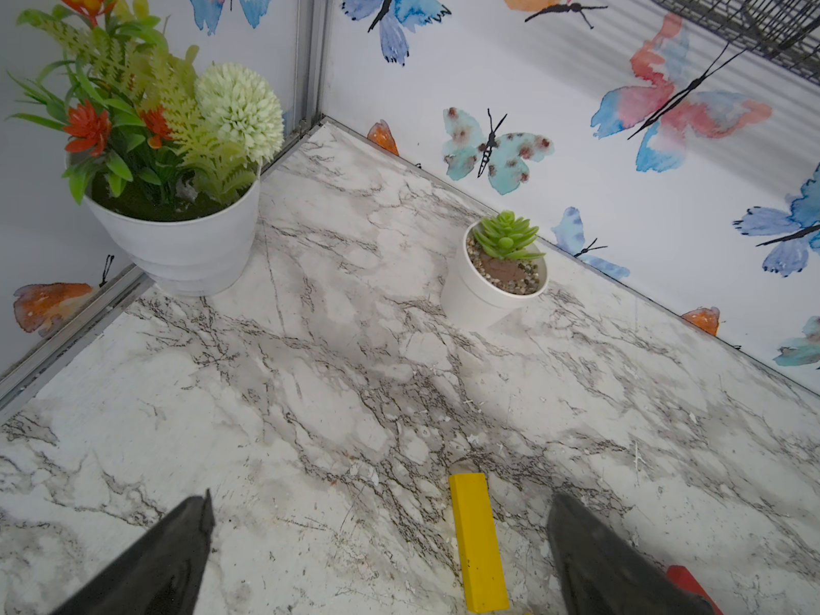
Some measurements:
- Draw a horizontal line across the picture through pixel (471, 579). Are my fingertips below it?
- no
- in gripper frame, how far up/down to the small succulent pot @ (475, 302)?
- down 57mm
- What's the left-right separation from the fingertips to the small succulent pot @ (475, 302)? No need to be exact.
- right 103mm
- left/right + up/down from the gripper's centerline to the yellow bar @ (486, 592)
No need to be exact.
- right 87mm and down 211mm
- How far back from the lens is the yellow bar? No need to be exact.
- 265mm
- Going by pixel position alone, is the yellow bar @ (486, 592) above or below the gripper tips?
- below
